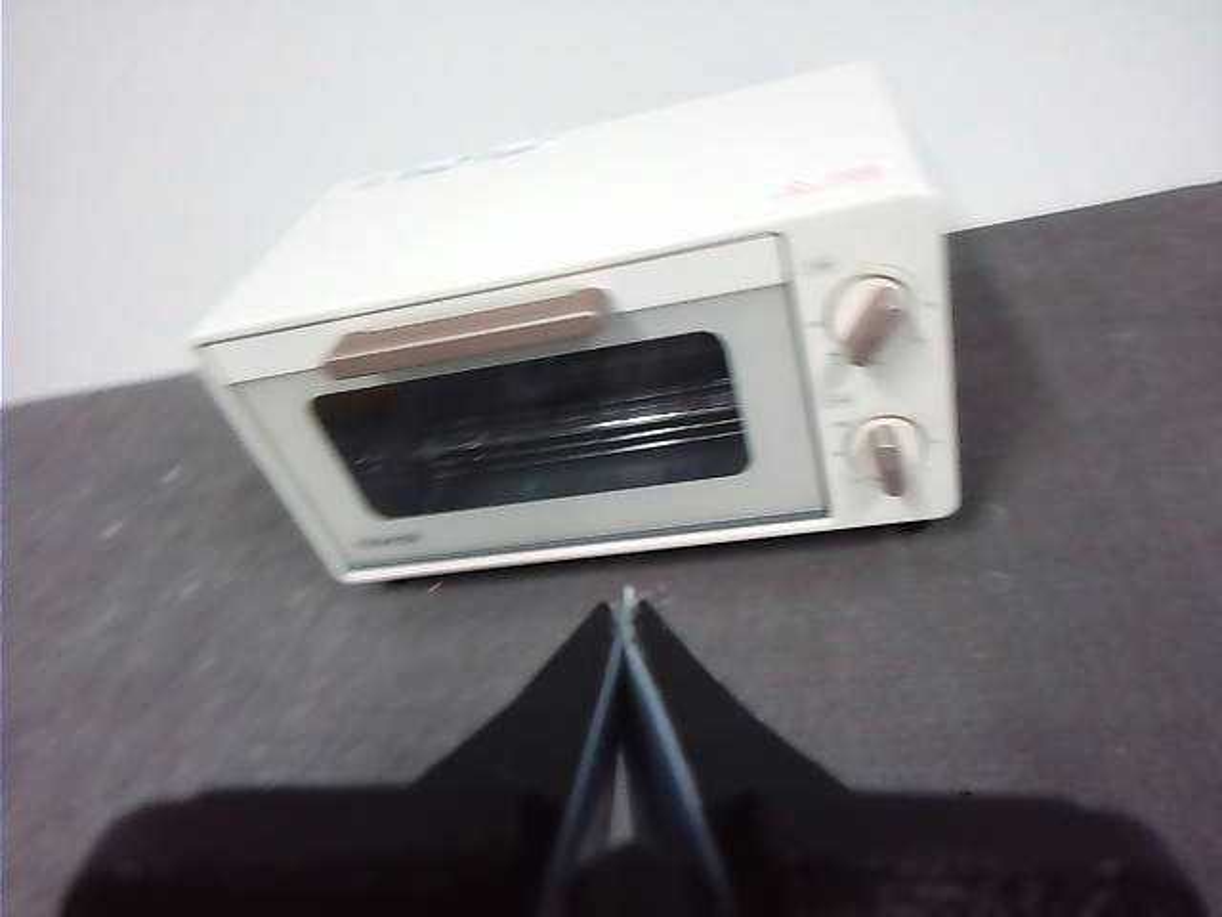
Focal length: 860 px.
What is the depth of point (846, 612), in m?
0.448
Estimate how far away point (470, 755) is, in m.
0.085
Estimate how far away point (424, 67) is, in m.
0.706
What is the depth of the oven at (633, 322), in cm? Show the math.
Real size ~ 36.1 cm
Edges: (202, 371), (947, 288)
Size in pixels = sqrt((947 - 202)**2 + (371 - 288)**2) = 750 px
Distance from the camera = focal length * real size / size in pixels = 860 * 36.1 / 750 = 41.4 cm
